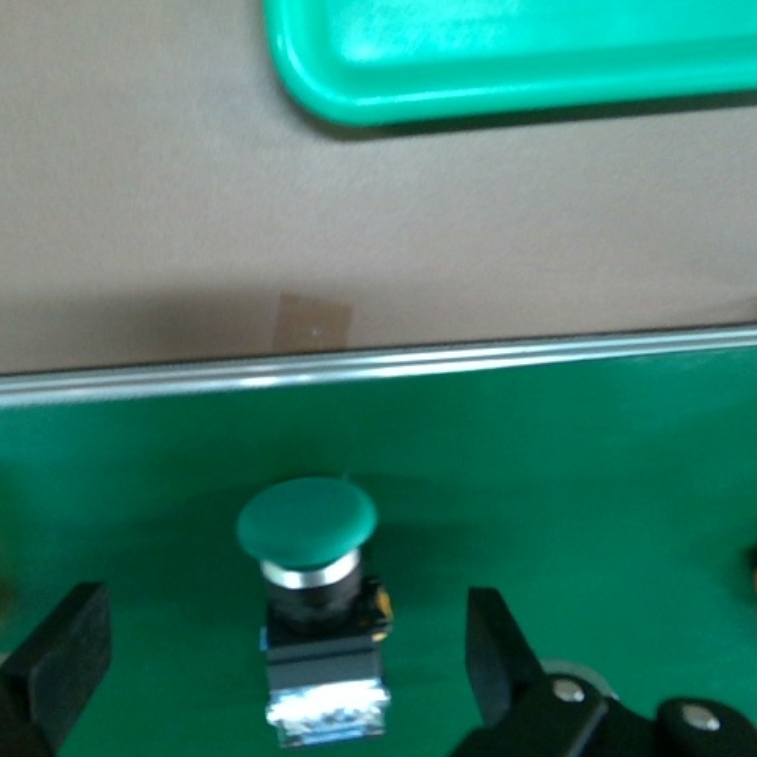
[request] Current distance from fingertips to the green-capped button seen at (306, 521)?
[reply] I'd put it at 2 centimetres.
